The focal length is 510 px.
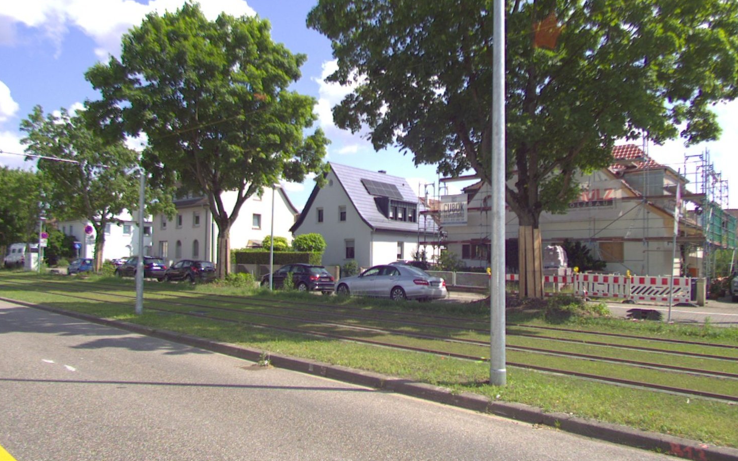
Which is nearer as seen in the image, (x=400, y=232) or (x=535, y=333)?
(x=535, y=333)

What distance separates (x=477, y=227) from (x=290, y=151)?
43.3 ft

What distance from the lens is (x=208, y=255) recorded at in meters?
48.2

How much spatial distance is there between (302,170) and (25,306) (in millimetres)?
15114

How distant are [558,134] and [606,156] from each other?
244 cm

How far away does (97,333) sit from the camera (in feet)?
34.0

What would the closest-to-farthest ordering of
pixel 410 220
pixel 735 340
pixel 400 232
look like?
pixel 735 340 < pixel 400 232 < pixel 410 220

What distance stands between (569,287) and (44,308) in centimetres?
2124

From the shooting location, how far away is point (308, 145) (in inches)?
1087

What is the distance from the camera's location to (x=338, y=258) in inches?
1568

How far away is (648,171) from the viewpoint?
2532cm

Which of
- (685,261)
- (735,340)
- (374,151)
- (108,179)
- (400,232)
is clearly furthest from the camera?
(400,232)

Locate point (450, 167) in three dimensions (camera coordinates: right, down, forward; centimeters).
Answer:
(336, -251, 2075)

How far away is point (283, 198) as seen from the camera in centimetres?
5498

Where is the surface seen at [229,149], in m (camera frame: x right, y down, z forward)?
(-7.08, -3.98, 25.76)

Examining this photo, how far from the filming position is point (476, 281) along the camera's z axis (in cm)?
2896

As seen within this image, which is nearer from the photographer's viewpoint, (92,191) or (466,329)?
(466,329)

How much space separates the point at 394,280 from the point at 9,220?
168 feet

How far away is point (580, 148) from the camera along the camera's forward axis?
1391 centimetres

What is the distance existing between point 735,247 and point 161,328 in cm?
3623

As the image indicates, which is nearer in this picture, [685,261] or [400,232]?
[685,261]

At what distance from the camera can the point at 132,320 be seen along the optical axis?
11629mm

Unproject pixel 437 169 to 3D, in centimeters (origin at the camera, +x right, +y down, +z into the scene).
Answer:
(284, -245, 2088)
